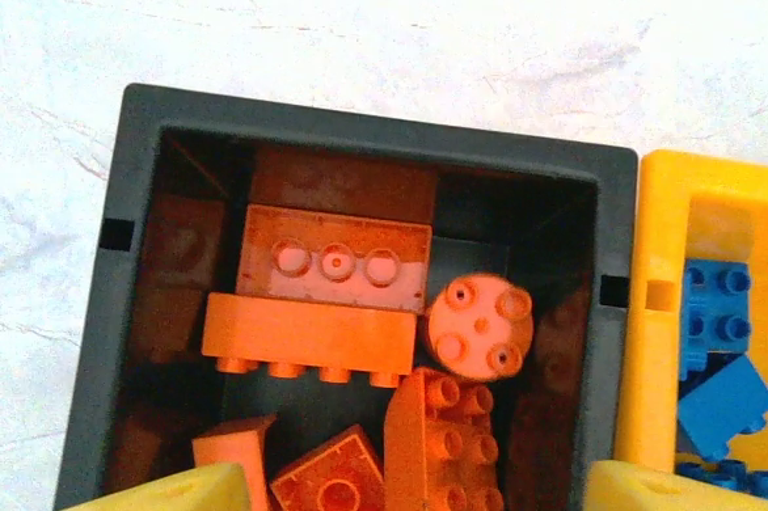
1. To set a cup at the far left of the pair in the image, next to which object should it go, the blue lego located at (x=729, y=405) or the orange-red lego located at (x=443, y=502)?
the orange-red lego
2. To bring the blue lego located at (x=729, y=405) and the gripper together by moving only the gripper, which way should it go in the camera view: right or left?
right
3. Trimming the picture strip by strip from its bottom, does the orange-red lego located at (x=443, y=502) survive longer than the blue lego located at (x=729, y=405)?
no
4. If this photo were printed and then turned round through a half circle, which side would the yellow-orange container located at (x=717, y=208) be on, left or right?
left
